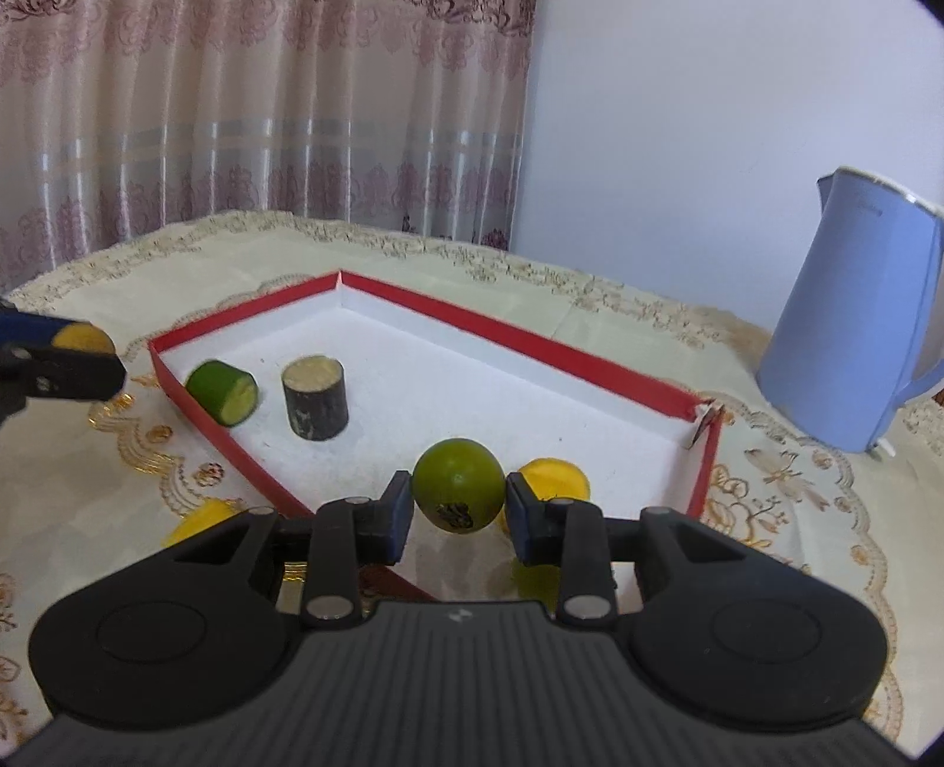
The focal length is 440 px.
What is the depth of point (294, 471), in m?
0.210
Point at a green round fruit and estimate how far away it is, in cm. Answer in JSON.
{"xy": [457, 478], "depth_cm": 13.2}
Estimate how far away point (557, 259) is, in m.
1.232
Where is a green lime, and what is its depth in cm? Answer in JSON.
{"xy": [224, 390], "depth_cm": 21.4}
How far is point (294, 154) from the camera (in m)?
0.890
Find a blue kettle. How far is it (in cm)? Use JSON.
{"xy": [811, 358], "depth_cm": 28.5}
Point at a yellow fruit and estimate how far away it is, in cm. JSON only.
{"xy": [552, 478], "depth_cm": 19.3}
